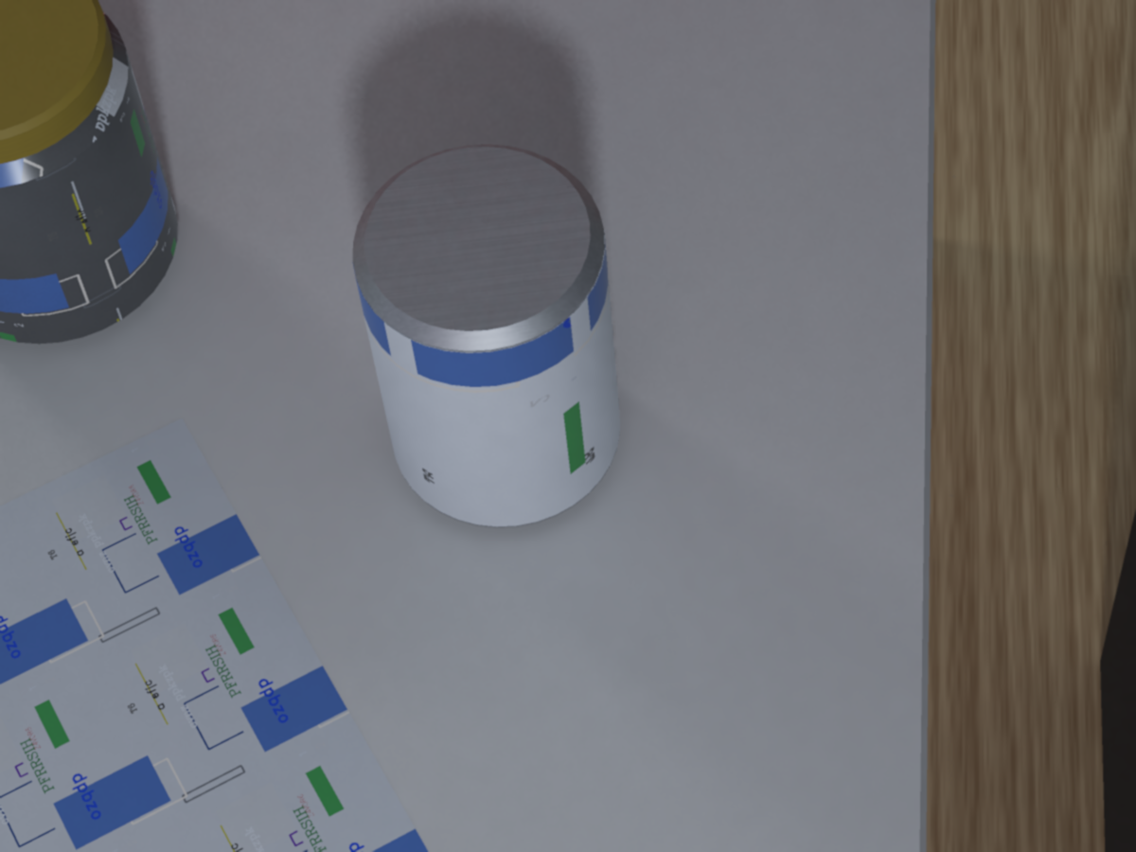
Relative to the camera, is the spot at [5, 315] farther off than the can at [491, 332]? yes
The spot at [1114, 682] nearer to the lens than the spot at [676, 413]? no
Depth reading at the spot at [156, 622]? 853 mm
